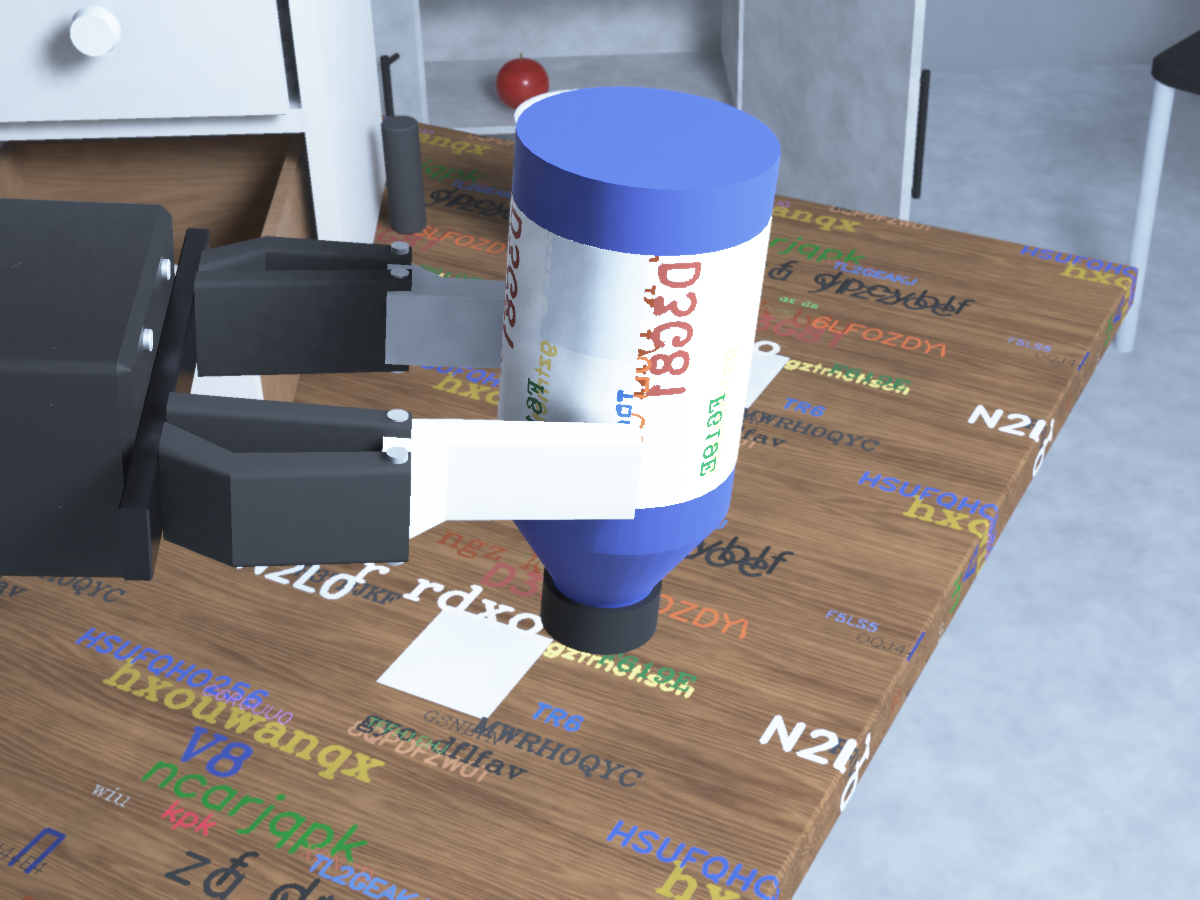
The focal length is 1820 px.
the cylinder at (404, 174) or the spot at (439, 424) nearer to camera Answer: The spot at (439, 424)
Please give distance of the spot at (382, 103) from the bottle at (634, 326). Answer: 77.5 inches
So how far away from us is the spot at (462, 413) in this picture? Answer: 42.7 inches
